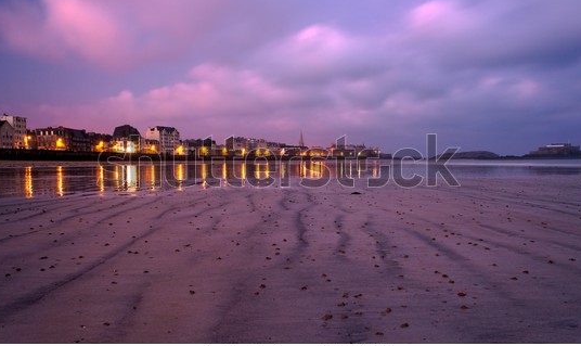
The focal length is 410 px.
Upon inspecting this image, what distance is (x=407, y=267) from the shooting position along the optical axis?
22.5ft

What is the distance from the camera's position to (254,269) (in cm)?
667

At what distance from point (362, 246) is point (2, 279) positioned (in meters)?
6.28

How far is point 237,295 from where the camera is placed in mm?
5410

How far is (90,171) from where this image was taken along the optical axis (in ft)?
144

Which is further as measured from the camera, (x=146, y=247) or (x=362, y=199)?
(x=362, y=199)

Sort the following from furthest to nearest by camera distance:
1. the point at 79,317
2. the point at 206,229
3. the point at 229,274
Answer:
the point at 206,229, the point at 229,274, the point at 79,317

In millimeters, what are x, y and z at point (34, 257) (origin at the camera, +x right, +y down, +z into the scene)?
(-4653, 1536, 7256)

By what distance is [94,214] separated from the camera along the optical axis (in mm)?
12377

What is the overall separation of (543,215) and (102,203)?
49.0 ft

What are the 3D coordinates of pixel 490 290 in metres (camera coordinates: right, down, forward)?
(2.74, 1.61, 5.69)

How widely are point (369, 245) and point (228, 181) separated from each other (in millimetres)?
20468

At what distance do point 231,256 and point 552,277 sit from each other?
519 centimetres

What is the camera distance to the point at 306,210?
1355 centimetres

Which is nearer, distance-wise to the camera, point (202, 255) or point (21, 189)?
point (202, 255)

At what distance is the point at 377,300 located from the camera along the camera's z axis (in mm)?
5238

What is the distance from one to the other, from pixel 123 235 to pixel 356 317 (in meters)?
6.45

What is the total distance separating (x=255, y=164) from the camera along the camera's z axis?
76.9m

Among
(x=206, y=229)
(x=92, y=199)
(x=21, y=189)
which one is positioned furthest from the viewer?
(x=21, y=189)

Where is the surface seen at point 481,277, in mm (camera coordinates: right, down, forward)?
(2903, 1583, 6296)

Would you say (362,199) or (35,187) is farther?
(35,187)

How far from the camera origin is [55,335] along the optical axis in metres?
4.21

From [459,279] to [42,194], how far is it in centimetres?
1819
